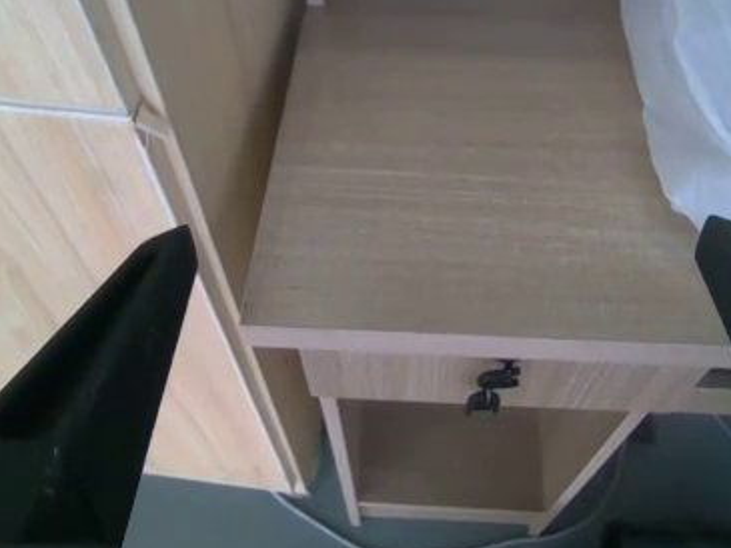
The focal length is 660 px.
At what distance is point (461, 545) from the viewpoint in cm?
99.1

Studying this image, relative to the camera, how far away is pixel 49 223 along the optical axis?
0.449 metres

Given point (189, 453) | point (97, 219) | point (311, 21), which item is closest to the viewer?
point (97, 219)

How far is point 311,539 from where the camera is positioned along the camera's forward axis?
1004 mm

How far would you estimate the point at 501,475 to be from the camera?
922 mm

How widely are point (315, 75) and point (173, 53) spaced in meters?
0.174

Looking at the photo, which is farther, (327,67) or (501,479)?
(501,479)

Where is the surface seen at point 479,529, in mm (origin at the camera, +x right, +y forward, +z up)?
(171, 1002, -387)

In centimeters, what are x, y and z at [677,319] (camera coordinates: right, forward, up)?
(18.9, 39.9, -2.8)

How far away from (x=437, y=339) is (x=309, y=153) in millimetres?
171

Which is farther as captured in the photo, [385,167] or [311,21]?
[311,21]

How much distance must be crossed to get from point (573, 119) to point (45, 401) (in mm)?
472

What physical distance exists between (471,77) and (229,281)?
0.247 meters

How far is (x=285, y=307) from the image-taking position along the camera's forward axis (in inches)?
16.06

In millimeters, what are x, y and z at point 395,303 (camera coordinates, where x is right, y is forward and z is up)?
(18, 408, -18)

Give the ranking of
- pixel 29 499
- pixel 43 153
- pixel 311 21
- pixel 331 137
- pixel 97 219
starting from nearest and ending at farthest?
pixel 29 499, pixel 43 153, pixel 97 219, pixel 331 137, pixel 311 21

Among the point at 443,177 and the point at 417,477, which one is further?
the point at 417,477

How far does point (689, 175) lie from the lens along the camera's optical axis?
412 mm

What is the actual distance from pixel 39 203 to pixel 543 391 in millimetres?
369

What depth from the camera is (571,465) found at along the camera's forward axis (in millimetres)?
754

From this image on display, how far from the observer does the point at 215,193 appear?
1.507 ft

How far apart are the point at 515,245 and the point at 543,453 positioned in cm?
56.5

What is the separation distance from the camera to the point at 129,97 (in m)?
0.345
